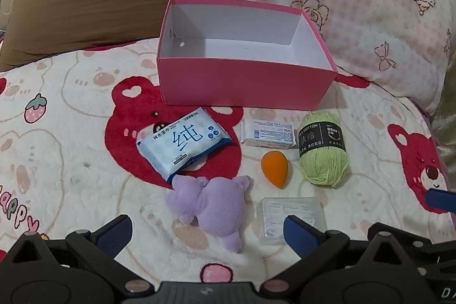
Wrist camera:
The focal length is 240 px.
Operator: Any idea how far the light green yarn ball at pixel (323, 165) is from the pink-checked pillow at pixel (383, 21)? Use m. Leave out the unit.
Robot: 0.42
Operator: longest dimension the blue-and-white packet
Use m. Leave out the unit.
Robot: 0.12
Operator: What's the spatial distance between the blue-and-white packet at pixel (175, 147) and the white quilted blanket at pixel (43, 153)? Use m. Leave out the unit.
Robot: 0.24
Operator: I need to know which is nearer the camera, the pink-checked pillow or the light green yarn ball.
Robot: light green yarn ball
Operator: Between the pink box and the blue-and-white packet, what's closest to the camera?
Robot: blue-and-white packet
